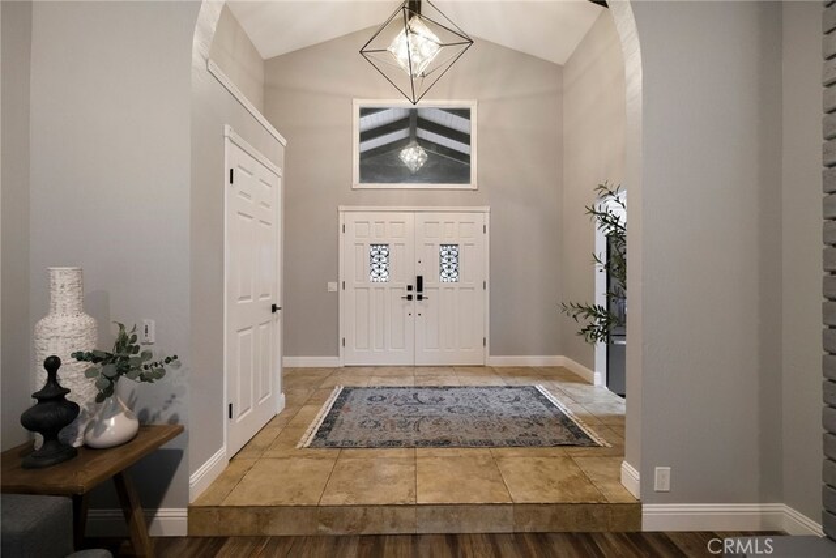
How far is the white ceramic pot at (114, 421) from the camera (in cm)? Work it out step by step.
Edge pixels: (85, 428), (139, 428)
Physical size ≈ 22.8 cm
Size in pixels = 139 − 85 = 54 px
Focal length ≈ 410 px
Depth = focal length × physical size ÷ size in pixels = 410 × 22.8 ÷ 54 = 173.1 cm
